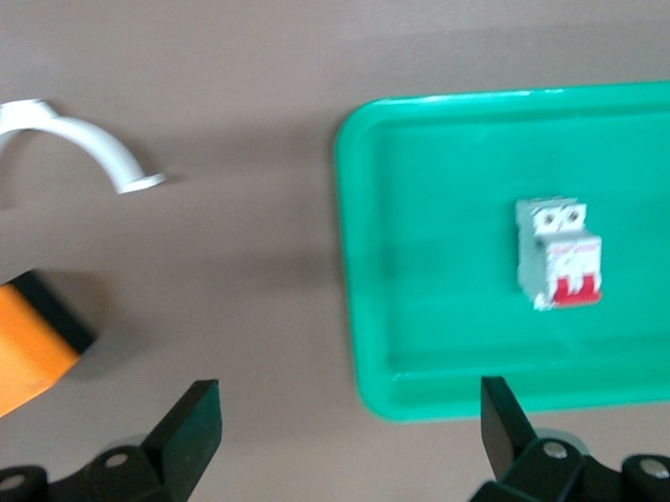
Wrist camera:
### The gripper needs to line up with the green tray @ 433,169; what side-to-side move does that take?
right by 53mm

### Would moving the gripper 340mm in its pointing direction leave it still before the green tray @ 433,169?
no

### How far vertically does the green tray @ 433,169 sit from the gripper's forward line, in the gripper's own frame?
up by 77mm

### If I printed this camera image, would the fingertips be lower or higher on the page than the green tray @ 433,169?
lower

